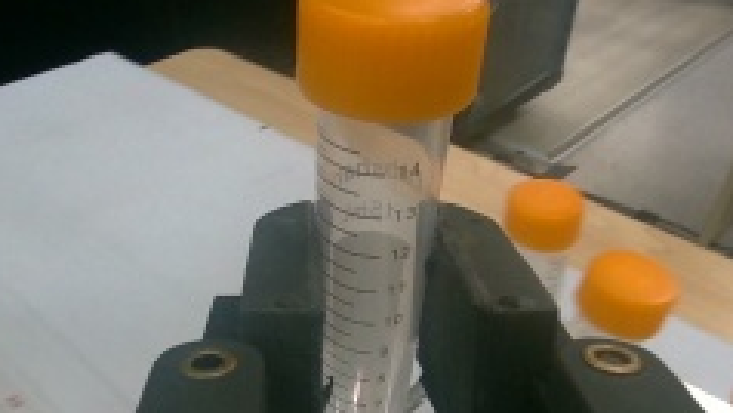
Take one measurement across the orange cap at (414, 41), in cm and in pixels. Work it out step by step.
Actual size ≈ 2.0 cm
Edge pixels: (297, 41), (485, 41)
Apparent size = 485 - 297 = 188 px
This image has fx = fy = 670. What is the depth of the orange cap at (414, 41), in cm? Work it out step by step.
Distance from the camera = focal length · actual size / apparent size = 670 · 2.0 / 188 = 7.1 cm
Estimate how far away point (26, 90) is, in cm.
52.5
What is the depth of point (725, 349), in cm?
31.8
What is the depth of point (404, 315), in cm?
9.5
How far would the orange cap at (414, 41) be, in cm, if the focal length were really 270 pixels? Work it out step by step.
Distance from the camera = focal length · actual size / apparent size = 270 · 2.0 / 188 = 2.9 cm
